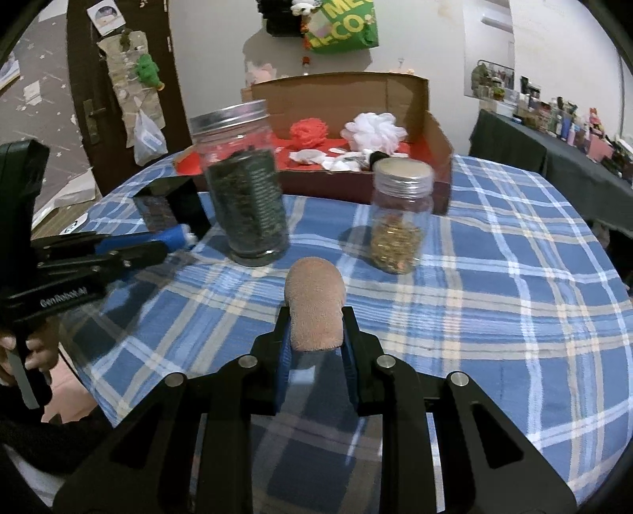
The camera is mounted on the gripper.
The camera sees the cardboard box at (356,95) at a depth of 38.8 centimeters.
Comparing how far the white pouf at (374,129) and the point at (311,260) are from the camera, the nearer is the point at (311,260).
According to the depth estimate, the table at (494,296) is 14.5 centimeters from the camera.
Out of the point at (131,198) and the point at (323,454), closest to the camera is the point at (323,454).
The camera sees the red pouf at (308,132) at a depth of 38.4 centimeters.
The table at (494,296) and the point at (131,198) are 56.6 centimeters apart.
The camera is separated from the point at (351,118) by 42.2 centimeters.
